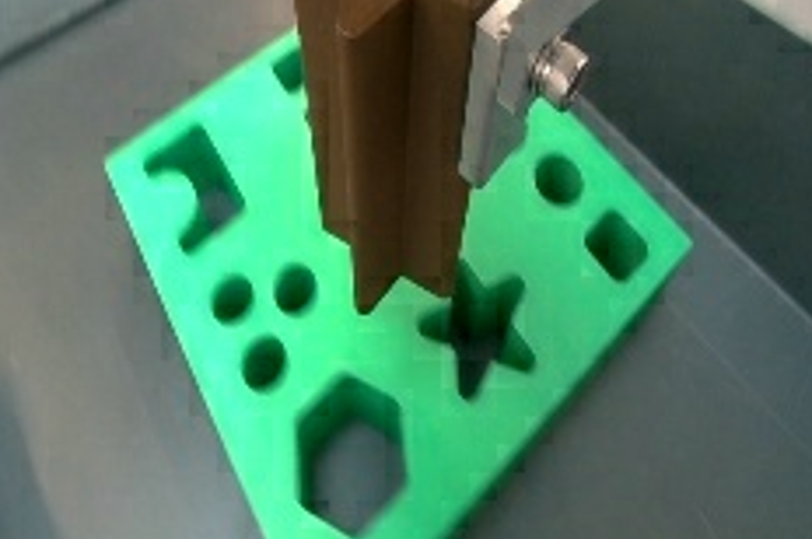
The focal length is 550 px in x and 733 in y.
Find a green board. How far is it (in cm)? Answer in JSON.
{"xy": [565, 246], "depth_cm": 27.5}
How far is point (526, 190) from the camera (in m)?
0.290
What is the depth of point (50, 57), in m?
0.415
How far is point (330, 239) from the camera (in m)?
0.281
